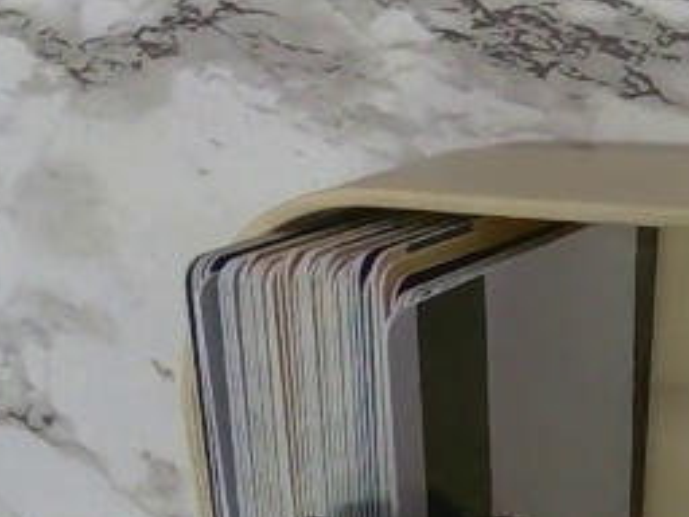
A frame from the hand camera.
**Question:** Work out how far point (351, 149) is from the camera's viewpoint. [inches]
**Answer:** 8.0 inches.

**Question:** Depth to point (345, 74), please. [inches]
**Answer:** 7.9 inches.

**Question:** Give the depth of point (224, 176) relative to the camera. [inches]
**Answer:** 8.7 inches.

